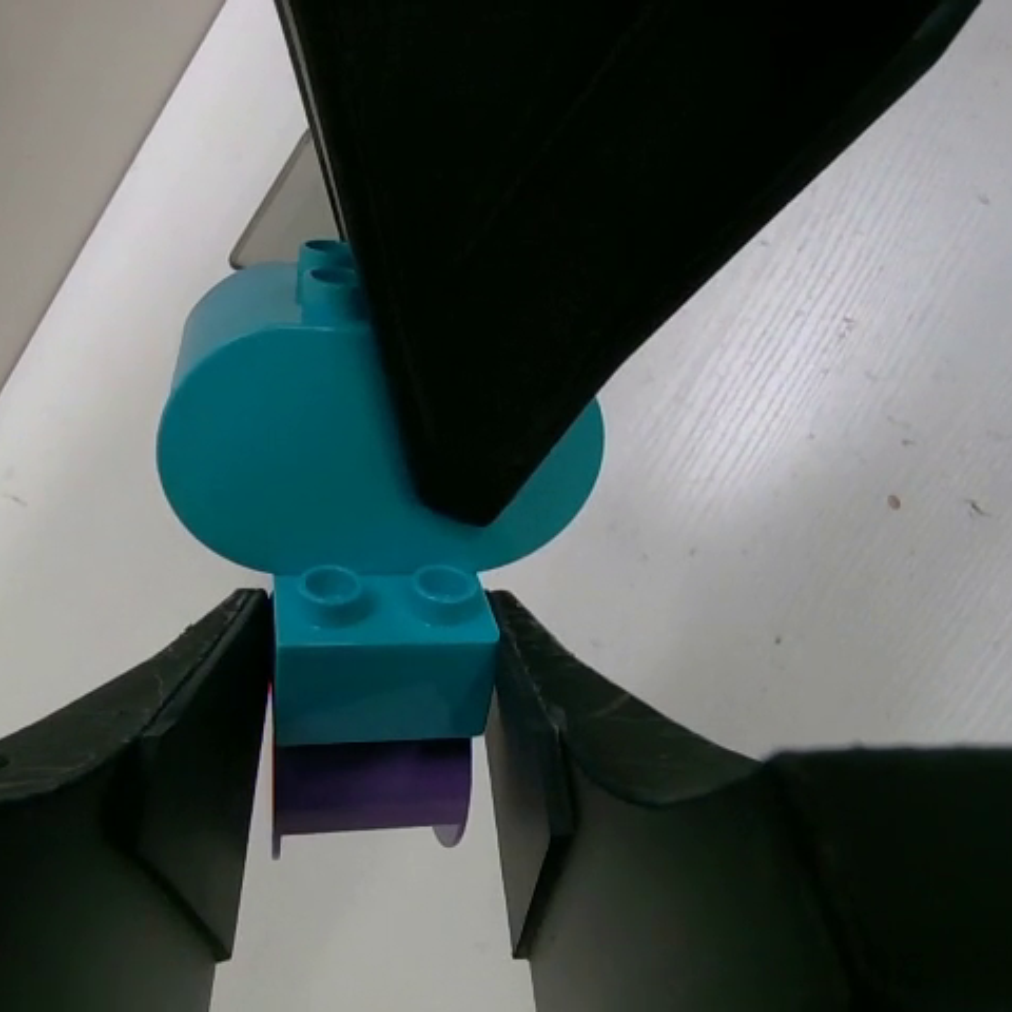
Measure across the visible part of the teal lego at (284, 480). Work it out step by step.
True size ≈ 5.2 cm
Edge pixels: (161, 425), (482, 570)
Size in the image = √((482 - 161)² + (570 - 425)²) = 352 px
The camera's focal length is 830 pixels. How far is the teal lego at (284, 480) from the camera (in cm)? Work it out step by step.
Distance from the camera = focal length × true size / size in the image = 830 × 5.2 / 352 = 12.3 cm
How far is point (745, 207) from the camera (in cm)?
8.9
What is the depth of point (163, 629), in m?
0.46
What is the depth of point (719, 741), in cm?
33.2
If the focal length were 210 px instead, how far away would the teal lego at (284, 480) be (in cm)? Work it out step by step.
Distance from the camera = focal length × true size / size in the image = 210 × 5.2 / 352 = 3.1 cm
